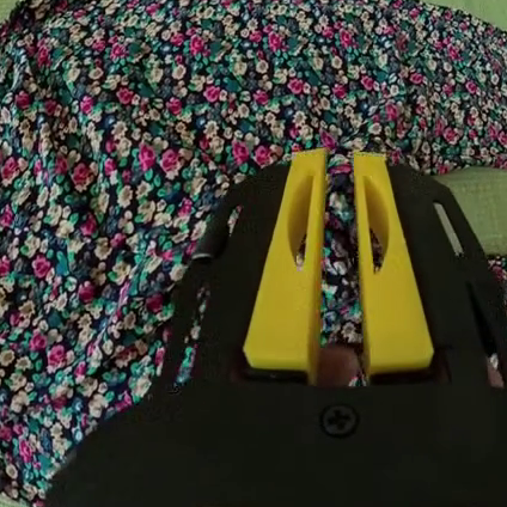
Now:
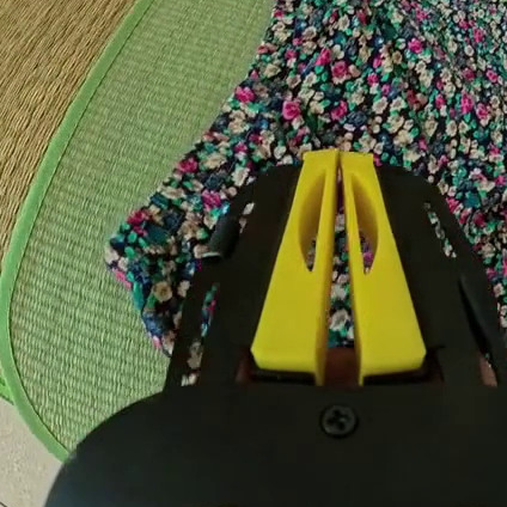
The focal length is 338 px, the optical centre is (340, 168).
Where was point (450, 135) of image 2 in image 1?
[133, 203]
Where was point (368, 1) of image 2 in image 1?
[48, 67]
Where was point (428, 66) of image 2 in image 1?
[98, 123]
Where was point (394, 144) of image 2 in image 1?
[67, 236]
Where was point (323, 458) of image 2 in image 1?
on the gripper
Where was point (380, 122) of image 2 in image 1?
[52, 215]
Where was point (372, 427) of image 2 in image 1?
on the gripper
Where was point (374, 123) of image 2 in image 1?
[47, 218]
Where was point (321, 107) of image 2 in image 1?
[1, 216]
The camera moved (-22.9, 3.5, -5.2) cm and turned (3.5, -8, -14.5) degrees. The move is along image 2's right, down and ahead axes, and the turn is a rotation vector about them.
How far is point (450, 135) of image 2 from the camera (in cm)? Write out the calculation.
Same point in image 1: (133, 203)
Lens distortion: too large to triangulate
Estimated depth ~ 30.0 cm
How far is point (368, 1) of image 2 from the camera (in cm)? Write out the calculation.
Same point in image 1: (48, 67)
Lens distortion: too large to triangulate
Estimated depth ~ 32.3 cm
